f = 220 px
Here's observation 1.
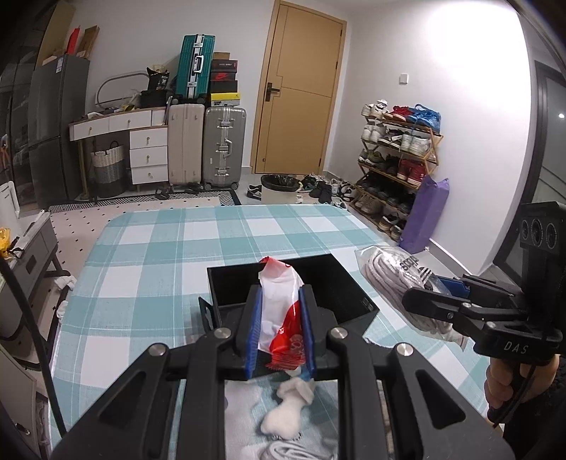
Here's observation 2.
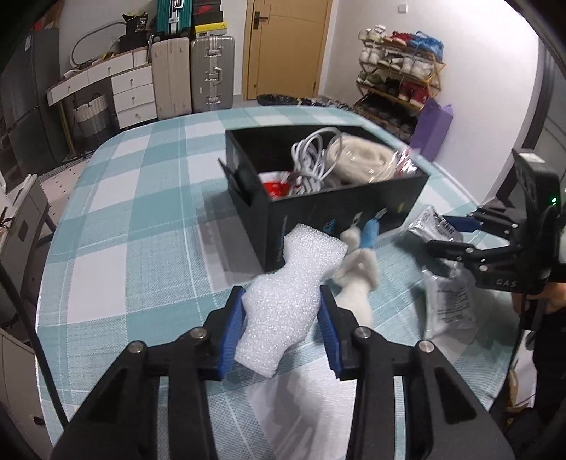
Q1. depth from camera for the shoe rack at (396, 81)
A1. around 114.7 cm

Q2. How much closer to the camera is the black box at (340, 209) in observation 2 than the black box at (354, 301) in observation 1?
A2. 10.7 cm

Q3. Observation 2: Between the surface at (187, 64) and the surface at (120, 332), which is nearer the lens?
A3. the surface at (120, 332)

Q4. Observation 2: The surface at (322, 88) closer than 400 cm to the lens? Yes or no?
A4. yes

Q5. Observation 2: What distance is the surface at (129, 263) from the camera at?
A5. around 15.9 cm

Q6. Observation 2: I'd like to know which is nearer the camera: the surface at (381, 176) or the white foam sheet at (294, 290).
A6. the white foam sheet at (294, 290)

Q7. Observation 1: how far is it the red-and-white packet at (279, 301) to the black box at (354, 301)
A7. around 18.0 cm

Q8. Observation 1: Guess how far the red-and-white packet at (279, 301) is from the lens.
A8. around 11.2 cm

